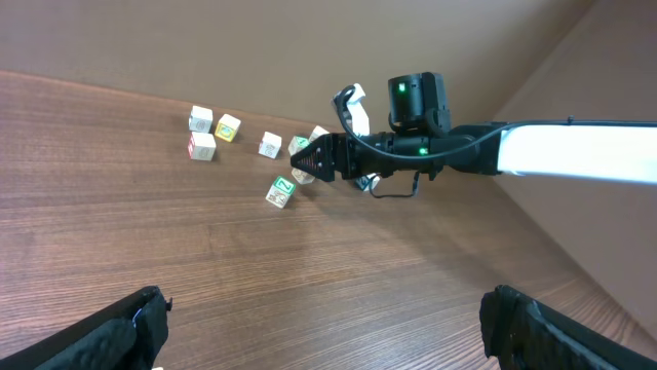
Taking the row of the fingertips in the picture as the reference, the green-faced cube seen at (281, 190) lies above it.
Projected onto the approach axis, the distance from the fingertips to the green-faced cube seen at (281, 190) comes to 36.1 cm.
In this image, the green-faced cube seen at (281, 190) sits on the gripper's left.
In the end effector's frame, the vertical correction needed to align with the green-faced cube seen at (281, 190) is 14.7 cm down.
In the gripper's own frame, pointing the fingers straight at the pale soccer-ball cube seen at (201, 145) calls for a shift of 18.2 cm to the left and 8.4 cm down.
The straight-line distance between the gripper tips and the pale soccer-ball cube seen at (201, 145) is 42.9 cm.
